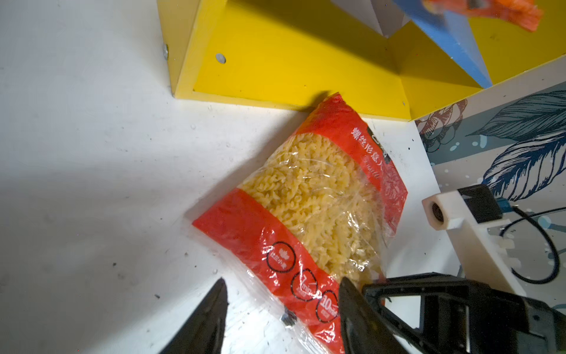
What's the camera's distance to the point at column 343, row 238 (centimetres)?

17.8

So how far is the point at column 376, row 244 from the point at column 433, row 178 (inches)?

15.4

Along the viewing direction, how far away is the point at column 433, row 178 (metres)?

0.482

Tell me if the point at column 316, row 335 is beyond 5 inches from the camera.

yes

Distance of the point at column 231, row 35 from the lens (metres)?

0.198

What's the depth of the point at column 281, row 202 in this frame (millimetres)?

156

